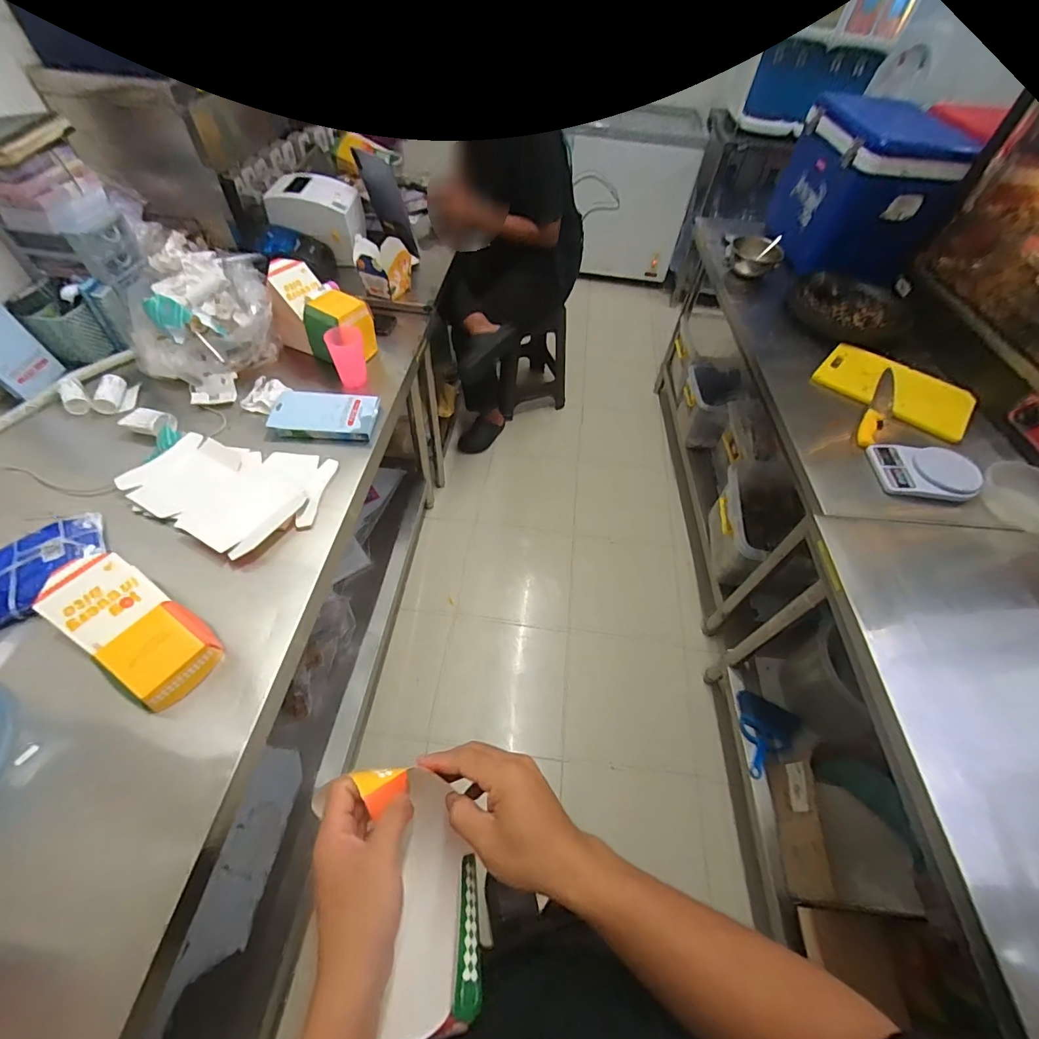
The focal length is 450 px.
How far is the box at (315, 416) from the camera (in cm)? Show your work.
Endpoints: (269, 413), (378, 421)
Physical span: about 23.2 cm
Span in pixels = sqrt((378 - 269)^2 + (421 - 413)^2) = 109 px
Distance from the camera = focal length * physical span / span in pixels = 450 * 23.2 / 109 = 95.8 cm
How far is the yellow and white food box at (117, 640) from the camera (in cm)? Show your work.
Endpoints: (62, 568), (198, 686)
Physical span: about 25.9 cm
Span in pixels = sqrt((198 - 62)^2 + (686 - 568)^2) = 180 px
Distance from the camera = focal length * physical span / span in pixels = 450 * 25.9 / 180 = 64.8 cm
